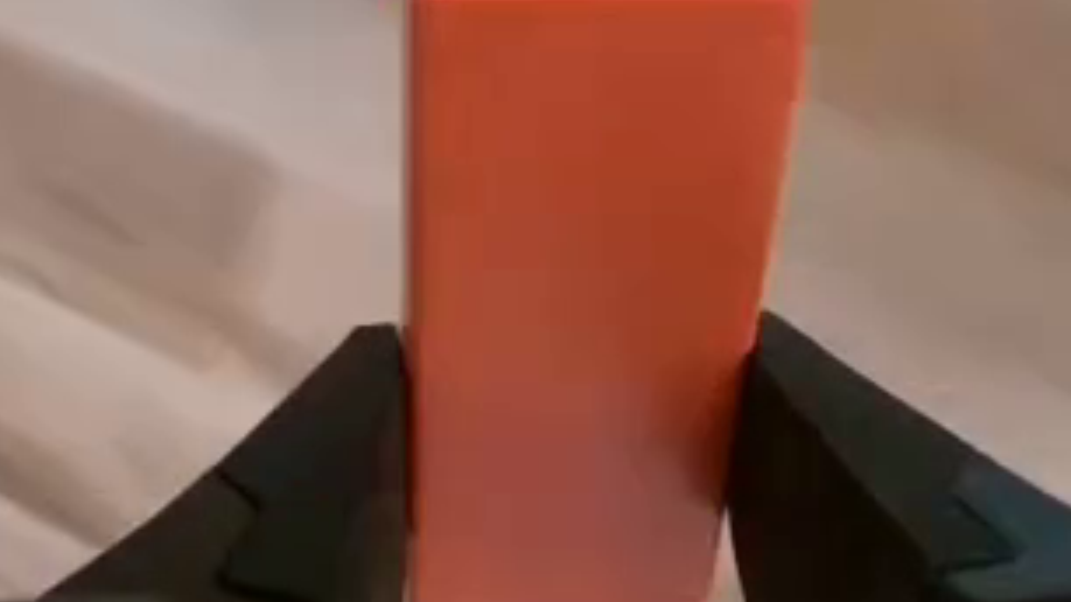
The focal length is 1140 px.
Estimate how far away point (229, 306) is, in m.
0.214
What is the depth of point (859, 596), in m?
0.068
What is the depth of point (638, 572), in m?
0.100
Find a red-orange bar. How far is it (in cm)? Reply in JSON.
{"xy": [603, 47], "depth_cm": 8.2}
